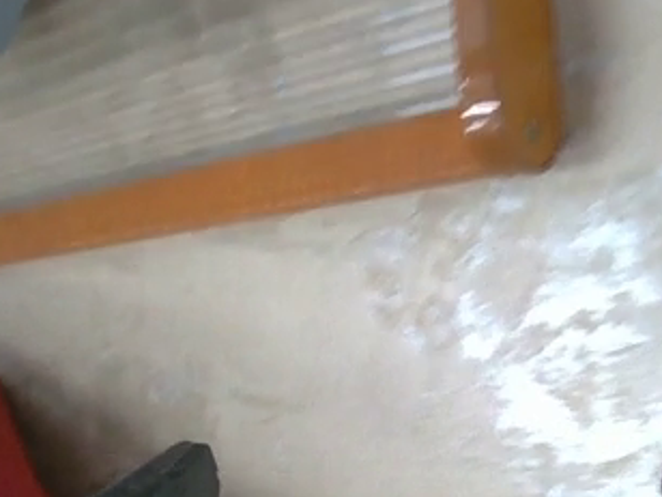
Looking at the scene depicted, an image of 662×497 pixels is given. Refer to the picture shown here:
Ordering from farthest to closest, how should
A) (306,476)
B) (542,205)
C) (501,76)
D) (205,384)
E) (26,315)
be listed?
(26,315)
(205,384)
(306,476)
(542,205)
(501,76)

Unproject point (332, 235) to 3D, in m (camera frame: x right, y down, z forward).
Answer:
(0.001, -0.004, 0.325)

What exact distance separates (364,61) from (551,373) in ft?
0.40

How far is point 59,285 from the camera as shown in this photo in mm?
420

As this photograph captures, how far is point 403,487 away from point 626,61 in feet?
0.50

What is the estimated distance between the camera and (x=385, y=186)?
283 millimetres

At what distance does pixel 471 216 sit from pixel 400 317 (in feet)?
0.14

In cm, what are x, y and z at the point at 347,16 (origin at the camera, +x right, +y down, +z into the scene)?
(0.7, -7.6, 32.1)

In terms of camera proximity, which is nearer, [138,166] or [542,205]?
[542,205]

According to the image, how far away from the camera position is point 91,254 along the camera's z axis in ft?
1.33

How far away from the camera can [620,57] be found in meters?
0.26

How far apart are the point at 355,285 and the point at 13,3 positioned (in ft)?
0.62

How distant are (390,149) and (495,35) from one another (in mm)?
50

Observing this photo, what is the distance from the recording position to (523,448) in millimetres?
276

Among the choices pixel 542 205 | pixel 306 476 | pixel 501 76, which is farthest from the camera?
pixel 306 476

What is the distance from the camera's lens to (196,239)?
36.7cm

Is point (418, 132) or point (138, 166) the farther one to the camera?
point (138, 166)

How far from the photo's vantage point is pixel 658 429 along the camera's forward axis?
24.9cm

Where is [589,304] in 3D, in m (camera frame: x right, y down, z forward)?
(0.076, 0.016, 0.264)

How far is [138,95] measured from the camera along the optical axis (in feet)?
1.26

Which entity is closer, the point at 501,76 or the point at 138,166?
the point at 501,76

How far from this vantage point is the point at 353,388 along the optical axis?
0.32 m
